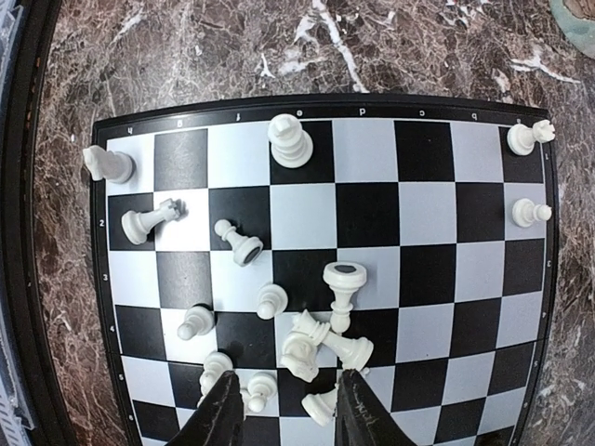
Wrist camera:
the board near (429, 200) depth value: 5.9 in
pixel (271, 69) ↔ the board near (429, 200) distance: 4.5 in
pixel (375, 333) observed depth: 6.0 in
